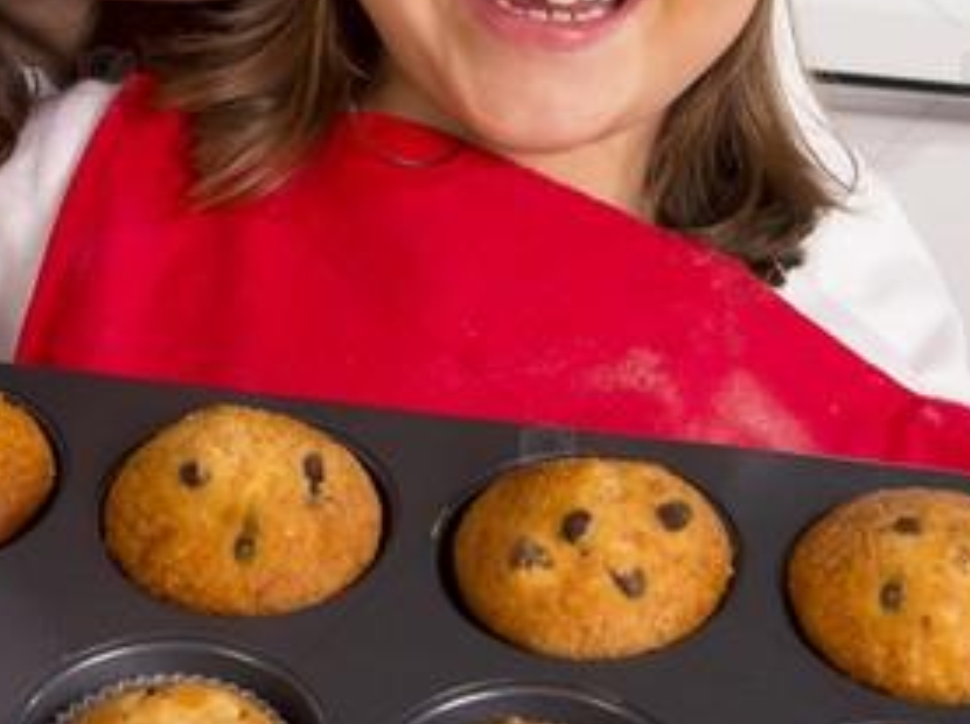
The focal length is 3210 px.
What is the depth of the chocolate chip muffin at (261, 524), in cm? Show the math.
Opposite edges: (102, 514), (384, 514)
True size ≈ 9.2 cm
Size in pixels = 384 - 102 = 282 px
Distance = focal length * true size / size in pixels = 3210 * 9.2 / 282 = 104.7 cm
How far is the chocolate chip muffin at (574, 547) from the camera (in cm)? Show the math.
Opposite edges: (447, 559), (735, 559)
True size ≈ 9.3 cm
Size in pixels = 735 - 447 = 288 px
Distance = focal length * true size / size in pixels = 3210 * 9.3 / 288 = 103.7 cm
